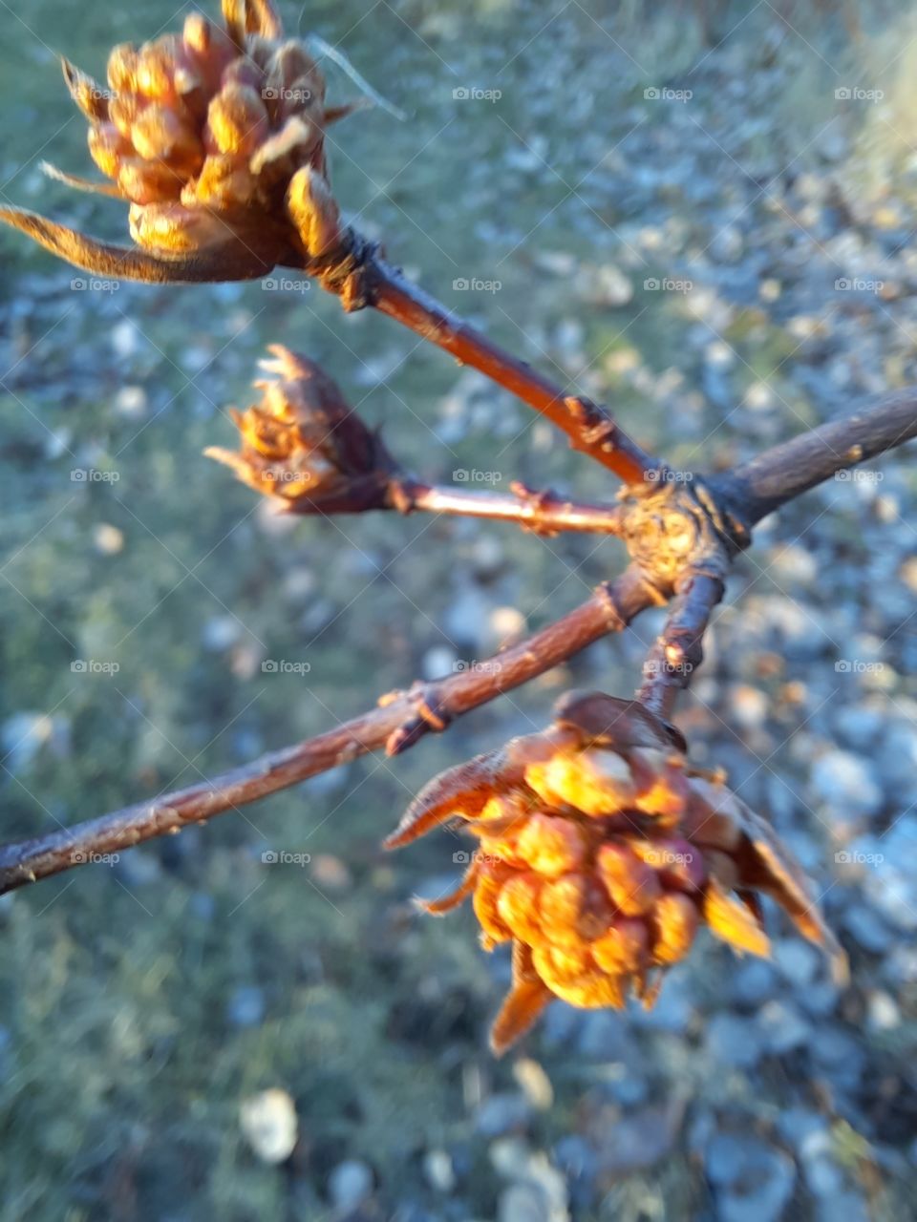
[INFO] point (548, 905) depth from viewpoint (millimetres): 68
[INFO] estimated depth of the orange bud seen at (628, 880) (millimetres): 67
[INFO] camera-to-point (492, 783) distance (millimetres): 72
[INFO] closest between the budding flower cluster seen at (607, 858) and point (340, 746): budding flower cluster seen at (607, 858)
